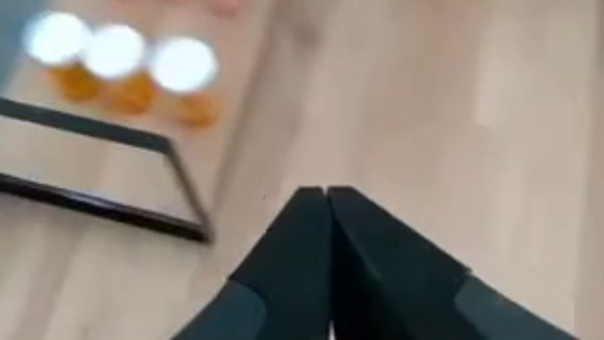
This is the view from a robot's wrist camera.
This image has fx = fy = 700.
estimated depth of the surface at 80,148 = 0.544 metres.
the surface at 95,304 depth value = 0.540 metres.
the surface at 189,214-the surface at 285,219 closer to camera = The surface at 285,219.
the surface at 22,287 distance to camera = 0.547 metres.
measured depth of the surface at 412,212 = 0.567 metres.
lens-to-surface at 303,308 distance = 0.069 metres.
